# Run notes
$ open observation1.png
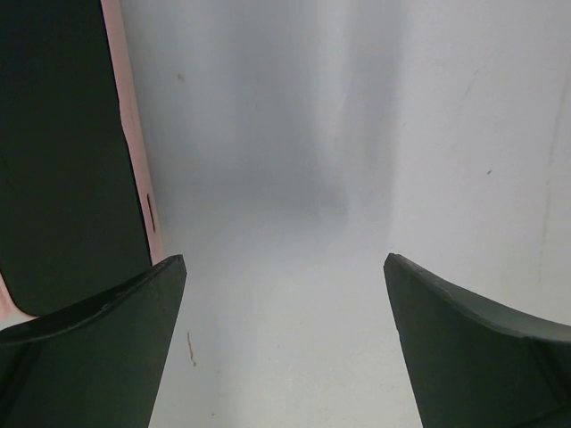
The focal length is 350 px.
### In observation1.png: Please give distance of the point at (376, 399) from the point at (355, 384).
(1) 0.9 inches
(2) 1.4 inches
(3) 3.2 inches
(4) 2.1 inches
(1)

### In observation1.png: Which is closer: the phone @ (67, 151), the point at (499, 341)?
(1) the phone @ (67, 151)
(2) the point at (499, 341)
(2)

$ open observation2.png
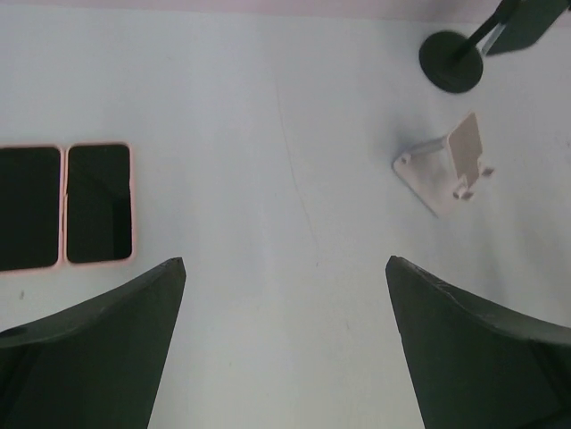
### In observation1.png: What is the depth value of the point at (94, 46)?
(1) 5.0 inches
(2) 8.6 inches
(1)

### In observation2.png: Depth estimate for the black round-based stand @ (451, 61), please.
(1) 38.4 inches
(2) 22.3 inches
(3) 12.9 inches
(2)

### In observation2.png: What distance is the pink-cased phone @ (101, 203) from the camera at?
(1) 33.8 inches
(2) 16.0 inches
(2)

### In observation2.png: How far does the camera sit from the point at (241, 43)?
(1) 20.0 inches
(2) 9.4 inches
(1)

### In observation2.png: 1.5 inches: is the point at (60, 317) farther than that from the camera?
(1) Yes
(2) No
(1)

